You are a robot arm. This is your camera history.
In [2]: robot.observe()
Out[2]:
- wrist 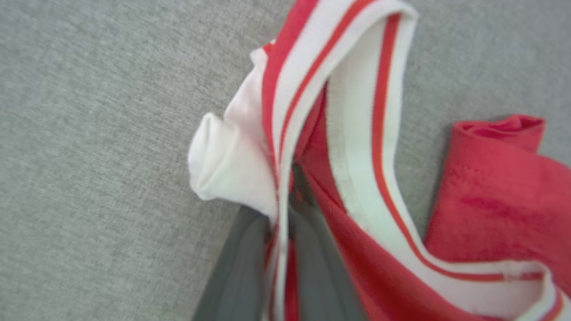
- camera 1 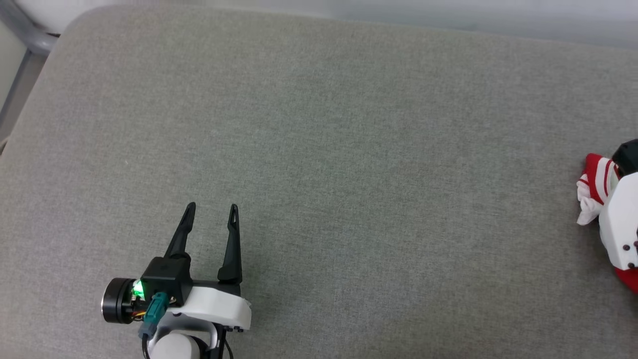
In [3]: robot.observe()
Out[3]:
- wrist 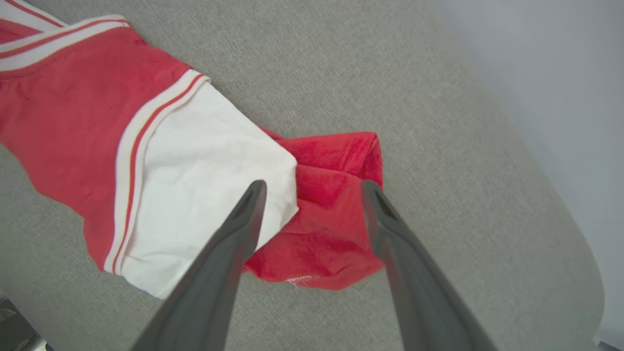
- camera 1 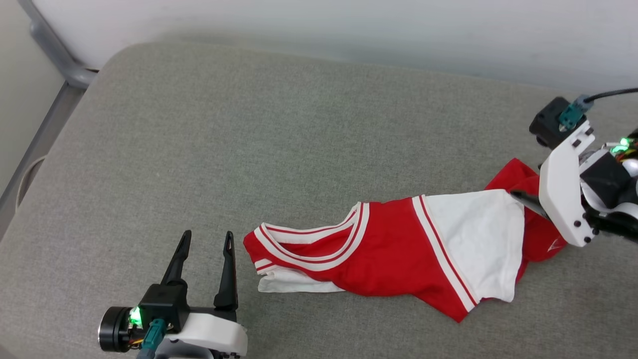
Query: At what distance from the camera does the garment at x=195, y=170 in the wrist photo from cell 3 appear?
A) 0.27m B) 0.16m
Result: B)
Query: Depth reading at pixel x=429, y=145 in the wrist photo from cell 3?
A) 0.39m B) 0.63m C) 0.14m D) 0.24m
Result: D)
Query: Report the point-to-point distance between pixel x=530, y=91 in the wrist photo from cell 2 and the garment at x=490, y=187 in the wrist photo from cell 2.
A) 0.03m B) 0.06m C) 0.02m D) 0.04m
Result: B)
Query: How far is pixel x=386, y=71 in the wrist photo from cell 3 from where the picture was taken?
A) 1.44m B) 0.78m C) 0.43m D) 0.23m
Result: D)
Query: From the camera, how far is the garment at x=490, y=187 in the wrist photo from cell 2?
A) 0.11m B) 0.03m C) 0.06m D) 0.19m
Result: A)
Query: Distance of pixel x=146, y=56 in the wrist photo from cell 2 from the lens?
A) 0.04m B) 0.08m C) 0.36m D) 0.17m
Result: B)
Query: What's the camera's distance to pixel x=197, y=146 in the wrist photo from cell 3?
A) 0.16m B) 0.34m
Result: A)
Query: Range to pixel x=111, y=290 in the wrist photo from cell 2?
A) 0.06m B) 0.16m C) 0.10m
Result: C)
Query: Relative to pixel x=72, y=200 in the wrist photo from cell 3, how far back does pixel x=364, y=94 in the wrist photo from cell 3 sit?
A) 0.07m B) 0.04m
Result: A)
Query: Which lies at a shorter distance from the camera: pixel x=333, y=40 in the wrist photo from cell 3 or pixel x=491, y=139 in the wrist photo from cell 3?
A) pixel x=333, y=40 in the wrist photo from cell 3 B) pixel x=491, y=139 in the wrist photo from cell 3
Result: A)
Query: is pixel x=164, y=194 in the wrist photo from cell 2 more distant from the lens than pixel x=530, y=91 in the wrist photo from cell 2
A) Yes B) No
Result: B)
